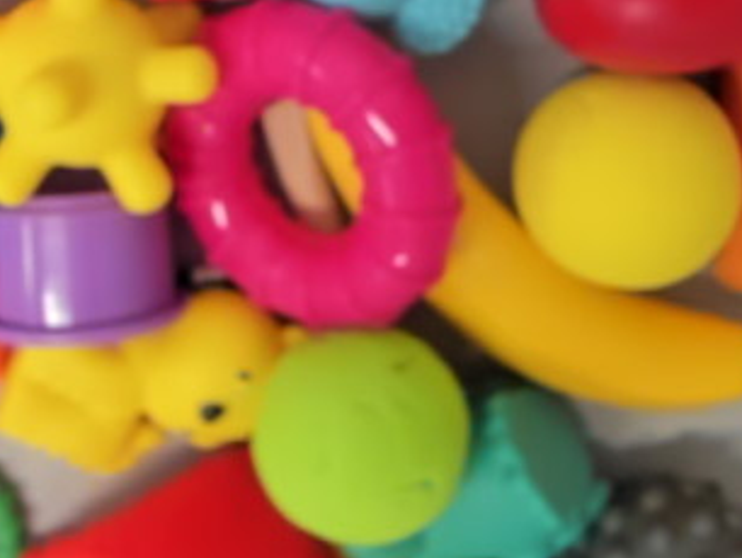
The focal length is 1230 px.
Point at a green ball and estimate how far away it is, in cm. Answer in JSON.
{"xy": [364, 418], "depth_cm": 32.0}
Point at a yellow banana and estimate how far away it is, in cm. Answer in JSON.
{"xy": [602, 345], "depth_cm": 35.2}
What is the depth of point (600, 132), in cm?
32.2
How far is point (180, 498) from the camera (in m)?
0.37
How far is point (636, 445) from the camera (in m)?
0.40
